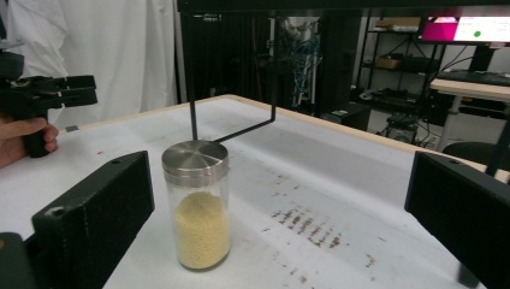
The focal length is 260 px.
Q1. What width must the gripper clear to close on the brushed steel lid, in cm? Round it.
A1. roughly 5 cm

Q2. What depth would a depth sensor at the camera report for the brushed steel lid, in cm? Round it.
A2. roughly 19 cm

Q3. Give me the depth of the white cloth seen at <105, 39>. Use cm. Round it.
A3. roughly 153 cm

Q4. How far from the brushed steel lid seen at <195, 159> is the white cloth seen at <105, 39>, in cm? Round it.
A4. roughly 170 cm

